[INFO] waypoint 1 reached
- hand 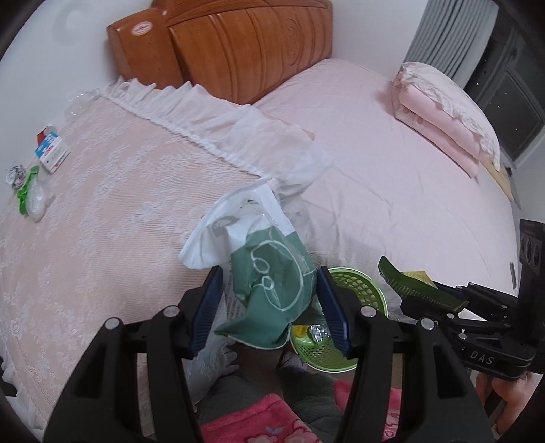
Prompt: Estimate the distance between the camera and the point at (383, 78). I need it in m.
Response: Approx. 1.12 metres.

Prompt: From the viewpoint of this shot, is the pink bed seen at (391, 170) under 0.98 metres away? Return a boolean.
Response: True

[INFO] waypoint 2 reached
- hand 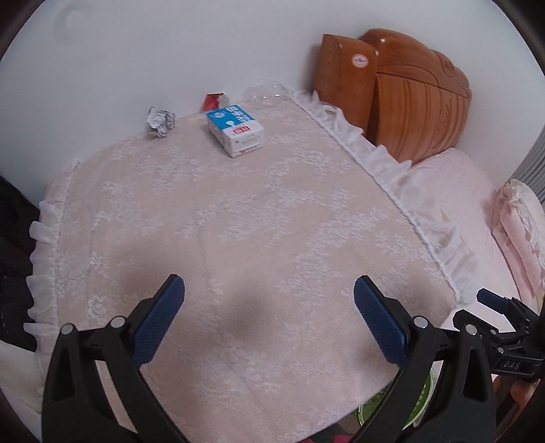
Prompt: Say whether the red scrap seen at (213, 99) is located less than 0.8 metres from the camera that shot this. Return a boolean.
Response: True

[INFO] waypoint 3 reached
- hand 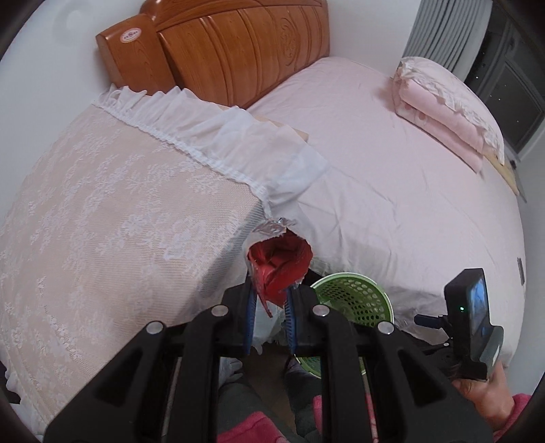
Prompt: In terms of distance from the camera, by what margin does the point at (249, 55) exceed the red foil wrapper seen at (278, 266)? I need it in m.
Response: Approx. 0.49 metres.

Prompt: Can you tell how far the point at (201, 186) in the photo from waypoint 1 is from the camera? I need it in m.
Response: Approx. 0.23 metres.

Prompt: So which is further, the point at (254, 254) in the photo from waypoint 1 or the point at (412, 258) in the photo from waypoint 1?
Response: The point at (412, 258) in the photo from waypoint 1.

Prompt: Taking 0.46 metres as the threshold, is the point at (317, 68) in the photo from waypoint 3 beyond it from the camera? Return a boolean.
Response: True

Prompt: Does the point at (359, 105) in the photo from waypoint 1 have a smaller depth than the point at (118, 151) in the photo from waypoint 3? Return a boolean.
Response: False

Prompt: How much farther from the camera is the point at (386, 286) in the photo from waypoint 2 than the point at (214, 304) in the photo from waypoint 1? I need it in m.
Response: 0.13 metres.

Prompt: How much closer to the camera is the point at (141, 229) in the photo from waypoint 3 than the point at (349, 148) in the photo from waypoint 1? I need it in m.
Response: 0.52 metres.

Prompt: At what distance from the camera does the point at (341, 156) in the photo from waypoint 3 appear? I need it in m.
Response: Approx. 0.67 metres.

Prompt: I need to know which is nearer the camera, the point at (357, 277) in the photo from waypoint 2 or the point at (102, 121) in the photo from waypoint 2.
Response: The point at (357, 277) in the photo from waypoint 2.

